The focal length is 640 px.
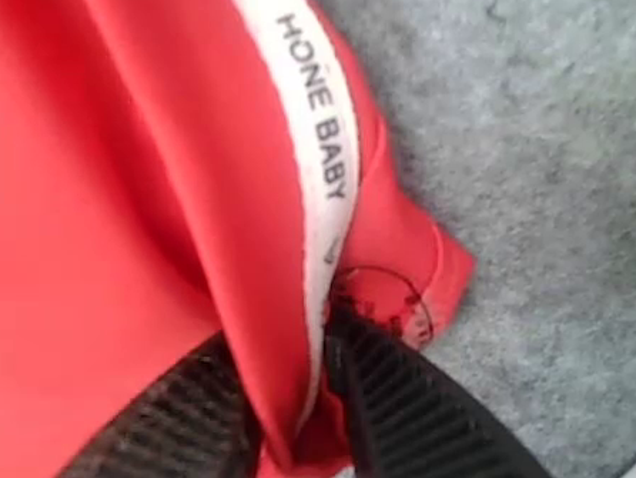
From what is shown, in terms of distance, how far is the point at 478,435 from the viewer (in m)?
0.091

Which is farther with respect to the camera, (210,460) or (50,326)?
(50,326)

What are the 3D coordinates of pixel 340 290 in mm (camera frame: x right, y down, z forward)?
(4, 9, 113)

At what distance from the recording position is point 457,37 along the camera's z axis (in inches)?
3.66

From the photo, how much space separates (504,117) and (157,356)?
3.13 inches

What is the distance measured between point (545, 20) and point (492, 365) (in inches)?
2.44

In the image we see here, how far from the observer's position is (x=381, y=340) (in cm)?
11.0

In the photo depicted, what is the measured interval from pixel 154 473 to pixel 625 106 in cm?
8.6

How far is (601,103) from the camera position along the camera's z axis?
0.309 feet

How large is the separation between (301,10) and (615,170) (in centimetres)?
5.4

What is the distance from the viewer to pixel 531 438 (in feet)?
0.410

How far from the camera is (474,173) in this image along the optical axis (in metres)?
0.102

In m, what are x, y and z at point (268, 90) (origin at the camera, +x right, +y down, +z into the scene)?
(-0.007, -0.022, 0.097)

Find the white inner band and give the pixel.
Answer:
(301, 82)

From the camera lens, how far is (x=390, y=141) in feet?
0.331

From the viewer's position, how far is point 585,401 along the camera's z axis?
0.119 meters
